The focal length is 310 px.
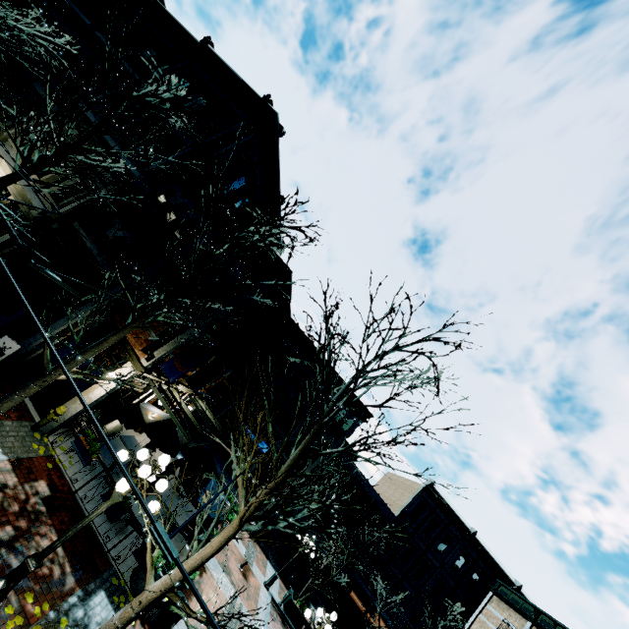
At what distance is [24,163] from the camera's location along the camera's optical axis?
8.70 metres

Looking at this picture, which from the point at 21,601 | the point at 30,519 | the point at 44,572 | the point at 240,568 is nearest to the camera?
the point at 21,601

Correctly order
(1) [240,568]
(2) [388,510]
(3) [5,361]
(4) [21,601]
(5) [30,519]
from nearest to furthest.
(4) [21,601] → (5) [30,519] → (3) [5,361] → (1) [240,568] → (2) [388,510]

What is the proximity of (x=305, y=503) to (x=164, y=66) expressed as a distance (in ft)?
69.5

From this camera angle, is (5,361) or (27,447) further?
(5,361)

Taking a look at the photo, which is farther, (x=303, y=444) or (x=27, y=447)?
(x=27, y=447)

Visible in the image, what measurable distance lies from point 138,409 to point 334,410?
9511 millimetres

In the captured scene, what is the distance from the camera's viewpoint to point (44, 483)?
28.8 feet

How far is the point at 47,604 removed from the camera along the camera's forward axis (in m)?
6.63

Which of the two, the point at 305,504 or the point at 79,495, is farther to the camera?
the point at 79,495

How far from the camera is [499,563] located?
87.9ft

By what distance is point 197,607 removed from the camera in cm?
1115

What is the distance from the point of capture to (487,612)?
2264 cm

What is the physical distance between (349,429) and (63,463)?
20535 mm

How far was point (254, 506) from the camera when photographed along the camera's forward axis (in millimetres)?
6375

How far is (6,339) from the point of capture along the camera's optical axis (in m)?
10.3

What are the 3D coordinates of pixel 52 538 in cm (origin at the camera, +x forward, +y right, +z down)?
(785, -654, 558)

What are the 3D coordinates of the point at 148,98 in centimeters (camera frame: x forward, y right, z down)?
(998, -526, -685)

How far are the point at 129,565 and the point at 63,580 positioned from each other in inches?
101

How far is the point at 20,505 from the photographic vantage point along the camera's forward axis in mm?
7648

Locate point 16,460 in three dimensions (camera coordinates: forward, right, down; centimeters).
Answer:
(845, -801, 392)

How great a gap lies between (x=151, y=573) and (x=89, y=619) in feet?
9.49

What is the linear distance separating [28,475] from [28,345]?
4.58m
